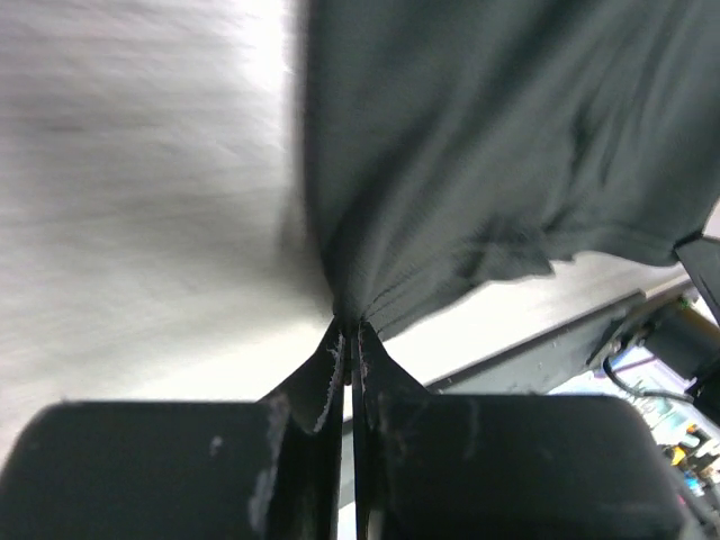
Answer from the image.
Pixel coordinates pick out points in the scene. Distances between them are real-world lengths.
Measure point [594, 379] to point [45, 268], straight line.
About 50.8cm.
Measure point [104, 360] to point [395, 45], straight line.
About 11.1cm.
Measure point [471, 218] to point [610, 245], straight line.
About 13.3cm.
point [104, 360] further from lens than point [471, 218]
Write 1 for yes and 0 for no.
0
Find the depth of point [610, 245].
About 25.6cm.
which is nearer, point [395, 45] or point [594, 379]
Point [395, 45].
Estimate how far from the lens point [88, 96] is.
About 7.8cm.
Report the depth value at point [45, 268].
About 9.4cm.
